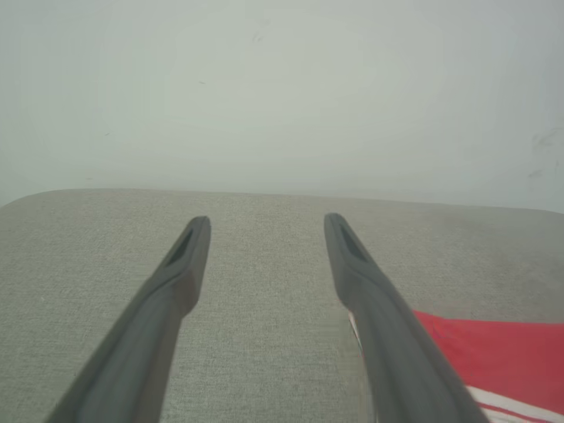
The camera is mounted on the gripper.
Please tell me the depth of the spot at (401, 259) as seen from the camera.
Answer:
0.374 metres
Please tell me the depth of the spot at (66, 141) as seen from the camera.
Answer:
0.634 metres
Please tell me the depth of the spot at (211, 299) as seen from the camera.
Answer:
0.293 metres
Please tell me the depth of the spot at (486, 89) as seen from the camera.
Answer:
0.635 metres
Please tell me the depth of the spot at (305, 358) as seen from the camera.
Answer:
0.250 metres
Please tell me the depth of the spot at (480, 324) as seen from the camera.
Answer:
0.292 metres
